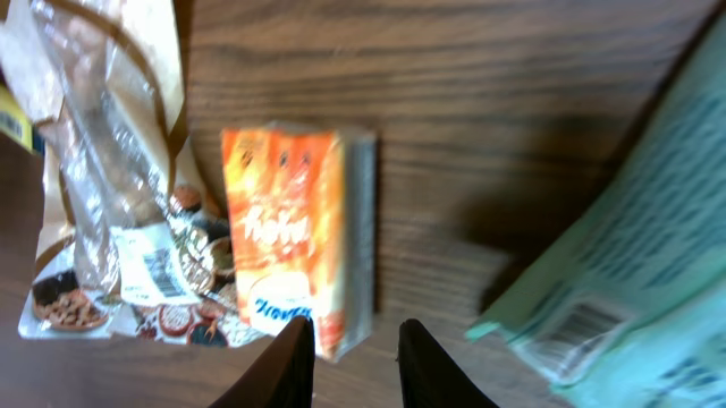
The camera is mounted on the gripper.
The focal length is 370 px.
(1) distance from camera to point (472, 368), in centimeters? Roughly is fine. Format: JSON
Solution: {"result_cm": 13}
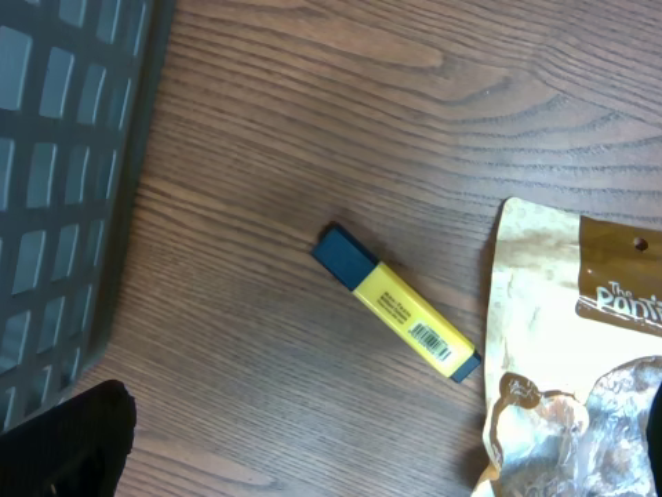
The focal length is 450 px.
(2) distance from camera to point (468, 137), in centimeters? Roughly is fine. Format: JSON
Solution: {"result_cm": 25}
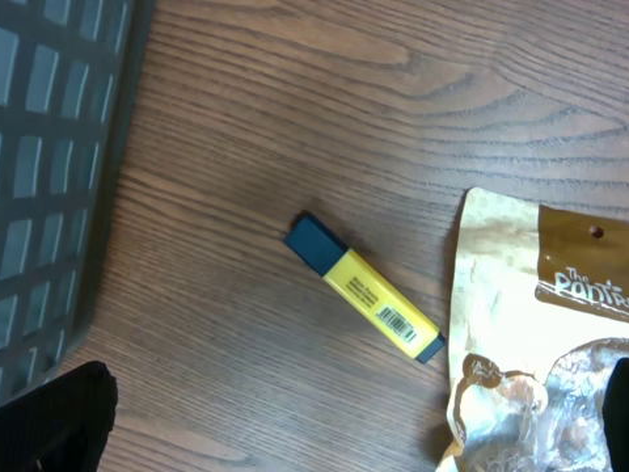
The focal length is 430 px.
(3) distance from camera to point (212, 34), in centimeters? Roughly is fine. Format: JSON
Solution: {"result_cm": 26}
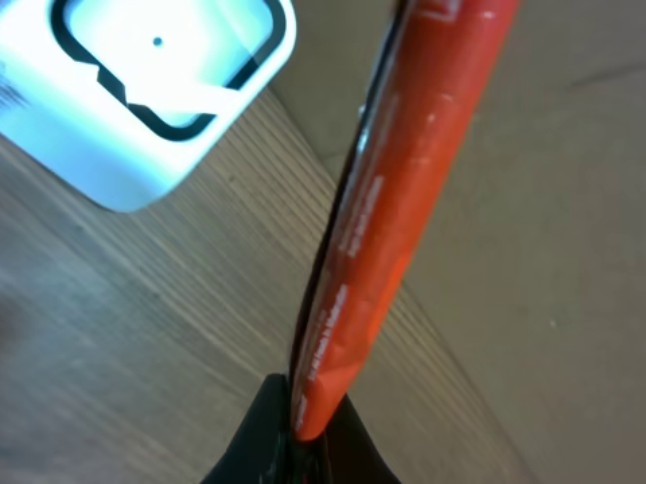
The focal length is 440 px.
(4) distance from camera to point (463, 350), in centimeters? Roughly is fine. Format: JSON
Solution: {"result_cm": 44}
